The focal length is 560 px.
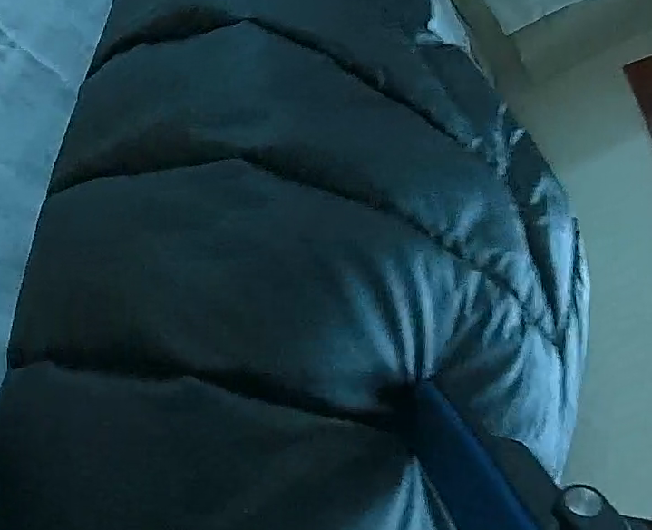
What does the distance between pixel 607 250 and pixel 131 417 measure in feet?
2.980

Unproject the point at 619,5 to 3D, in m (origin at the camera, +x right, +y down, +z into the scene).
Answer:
(0.581, -0.454, 0.873)

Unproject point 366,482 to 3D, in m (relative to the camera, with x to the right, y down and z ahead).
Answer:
(0.009, 0.041, 0.103)

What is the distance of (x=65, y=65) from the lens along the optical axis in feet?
0.562

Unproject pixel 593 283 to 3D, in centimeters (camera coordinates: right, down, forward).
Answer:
(43.9, 3.4, 84.2)

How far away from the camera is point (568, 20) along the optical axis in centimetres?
89.3

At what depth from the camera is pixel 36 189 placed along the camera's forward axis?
15.3 cm

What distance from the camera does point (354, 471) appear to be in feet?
0.336

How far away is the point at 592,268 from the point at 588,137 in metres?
0.249

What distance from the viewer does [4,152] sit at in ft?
0.473

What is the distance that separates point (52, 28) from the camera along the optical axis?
169 mm

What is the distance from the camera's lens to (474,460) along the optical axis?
95 mm

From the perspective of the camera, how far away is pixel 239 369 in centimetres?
10.0

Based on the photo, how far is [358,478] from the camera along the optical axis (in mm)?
102
